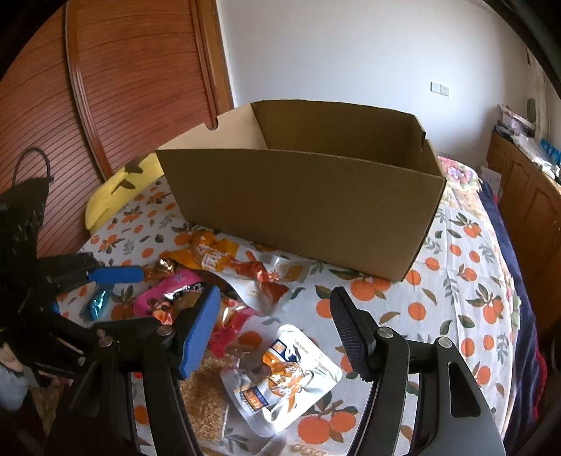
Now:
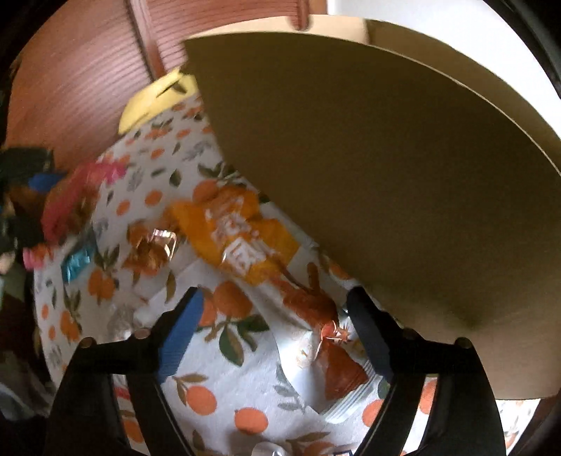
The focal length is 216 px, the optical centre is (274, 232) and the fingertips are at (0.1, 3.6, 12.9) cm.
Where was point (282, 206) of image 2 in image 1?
[226, 231]
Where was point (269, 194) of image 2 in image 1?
[219, 228]
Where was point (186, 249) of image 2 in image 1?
[180, 270]
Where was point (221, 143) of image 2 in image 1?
[184, 210]
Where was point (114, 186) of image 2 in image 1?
[112, 255]
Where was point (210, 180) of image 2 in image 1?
[183, 232]
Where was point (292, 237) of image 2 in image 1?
[235, 243]
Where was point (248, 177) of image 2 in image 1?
[204, 225]
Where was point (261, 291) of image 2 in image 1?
[224, 272]
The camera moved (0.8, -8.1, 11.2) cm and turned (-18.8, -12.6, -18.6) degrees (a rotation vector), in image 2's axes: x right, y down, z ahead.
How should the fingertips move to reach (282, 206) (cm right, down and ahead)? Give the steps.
Same point in image 1: (226, 231)
Lens distortion: small
Without the rotation = (226, 231) rotated by (18.8, 12.6, 18.6) degrees = (287, 151)
Shift in y = 151 - 206 = -55 px
Pixels from centre = 151 - 232 = -81 px
Depth = (focal length * move down - pixels from centre * move ahead) / shift = (216 * (-8.1) - (-81) * 11.2) / (-55) = (-1749.6 - (-907.2)) / (-55) = -842.4 / (-55) = 15.3 cm
Right of the camera = (x - centre x) * depth / focal length = (282 - 274) * 15.3 / 216 = 0.6 cm
Down from the camera = (y - centre y) * depth / focal length = (206 - 232) * 15.3 / 216 = -1.8 cm
From the fingertips = (right, down, depth) - fingertips = (0.6, -1.8, 15.3) - (0.1, 3.6, 12.9) = (0.5, -5.4, 2.4) cm
If I closed now, would that point be between the fingertips? no
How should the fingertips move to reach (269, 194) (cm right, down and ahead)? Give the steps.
Same point in image 1: (219, 228)
Lens distortion: small
Without the rotation = (219, 228) rotated by (18.8, 12.6, 18.6) degrees = (281, 145)
Shift in y = 145 - 194 = -49 px
Pixels from centre = 145 - 232 = -87 px
Depth = (focal length * move down - pixels from centre * move ahead) / shift = (216 * (-8.1) - (-87) * 11.2) / (-49) = (-1749.6 - (-974.4)) / (-49) = -775.2 / (-49) = 15.8 cm
Right of the camera = (x - centre x) * depth / focal length = (269 - 274) * 15.8 / 216 = -0.4 cm
Down from the camera = (y - centre y) * depth / focal length = (194 - 232) * 15.8 / 216 = -2.8 cm
From the fingertips = (right, down, depth) - fingertips = (-0.4, -2.8, 15.8) - (0.1, 3.6, 12.9) = (-0.5, -6.4, 2.9) cm
If I closed now, would that point be between the fingertips? no
